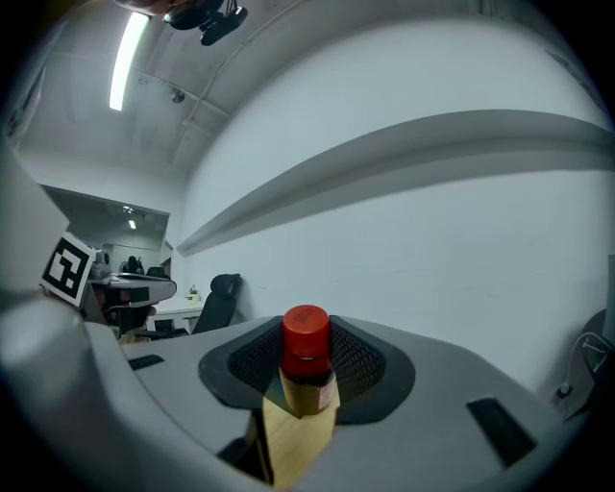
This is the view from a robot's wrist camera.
Depth comparison of the surface at (237, 176) and the surface at (181, 263): the farther is the surface at (181, 263).
Depth comparison of the surface at (205, 184) and the surface at (274, 323): the farther is the surface at (205, 184).
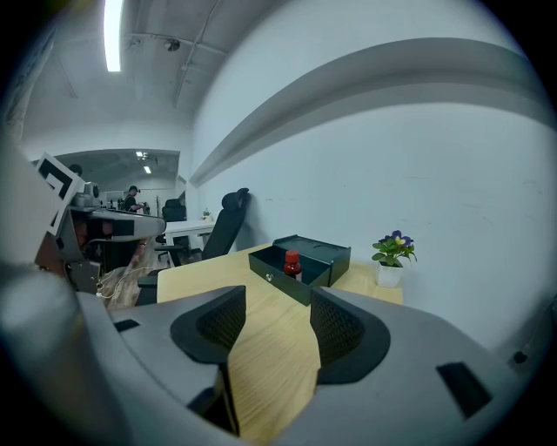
Depth comparison of the surface at (367, 285) and the surface at (175, 167): the farther is the surface at (175, 167).
Depth comparison of the surface at (254, 219) and the small red-capped bottle at (291, 263): the farther is the surface at (254, 219).
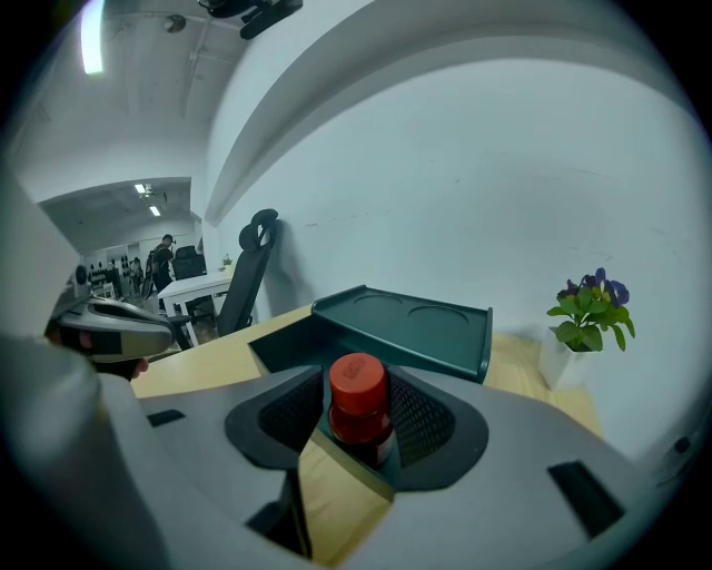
Depth comparison of the surface at (309, 308) and the red cap at (358, 384): the farther is the surface at (309, 308).
Depth comparison of the surface at (411, 149) and the surface at (458, 359): the farther is the surface at (411, 149).
